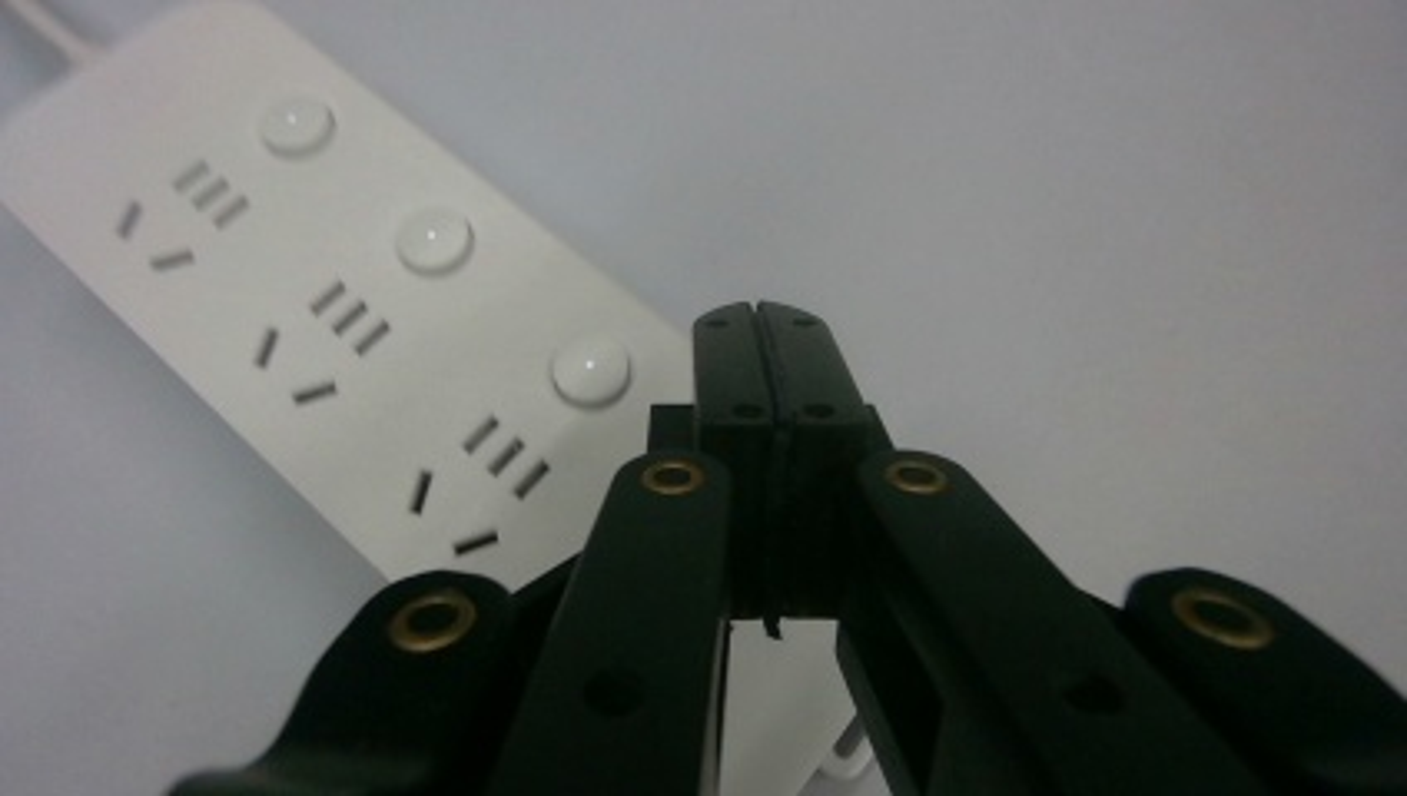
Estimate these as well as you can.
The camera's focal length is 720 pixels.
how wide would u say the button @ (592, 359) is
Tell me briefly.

The width of the button @ (592, 359) is 1.4 centimetres.

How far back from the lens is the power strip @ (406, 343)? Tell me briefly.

Measured from the camera, the power strip @ (406, 343) is 13.7 centimetres away.

